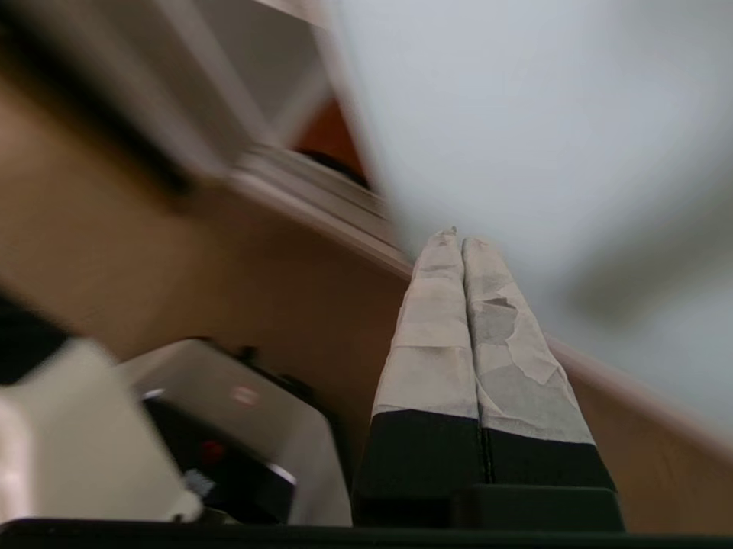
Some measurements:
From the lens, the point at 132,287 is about 1.070 metres away.
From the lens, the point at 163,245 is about 1.090 metres away.
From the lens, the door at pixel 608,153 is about 0.330 metres away.
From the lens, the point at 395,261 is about 0.934 metres away.
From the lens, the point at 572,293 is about 0.590 metres away.
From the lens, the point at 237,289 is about 1.037 metres away.
